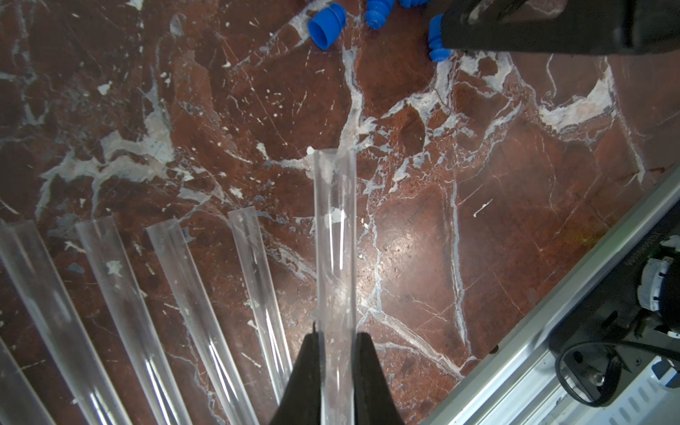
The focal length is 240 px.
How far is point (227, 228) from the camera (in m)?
0.147
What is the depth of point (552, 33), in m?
0.087
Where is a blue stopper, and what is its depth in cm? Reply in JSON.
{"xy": [327, 24], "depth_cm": 13.1}
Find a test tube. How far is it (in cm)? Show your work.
Position in the image: (166, 235)
Endpoints: (189, 331), (216, 320)
Span in the image = √((216 - 189)² + (331 - 320)²) = 29 px
Real span ≈ 1.8 cm
Distance = focal length · real span / span in the image = 240 · 1.8 / 29 = 14.9 cm
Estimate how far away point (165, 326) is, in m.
0.148
